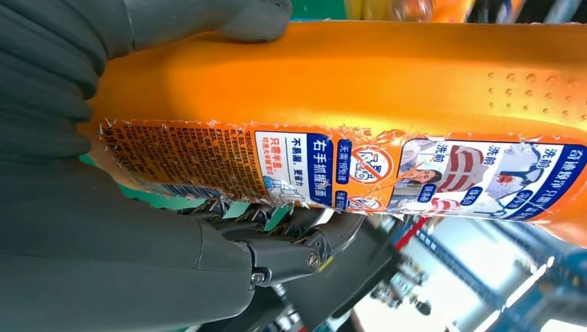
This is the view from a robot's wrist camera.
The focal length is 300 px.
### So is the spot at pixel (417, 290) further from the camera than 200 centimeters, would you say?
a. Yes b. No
a.

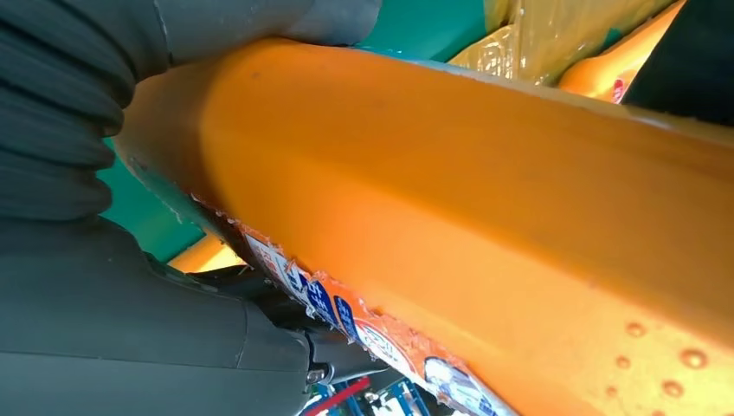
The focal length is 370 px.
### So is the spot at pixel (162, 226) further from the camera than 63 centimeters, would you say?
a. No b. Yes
a.

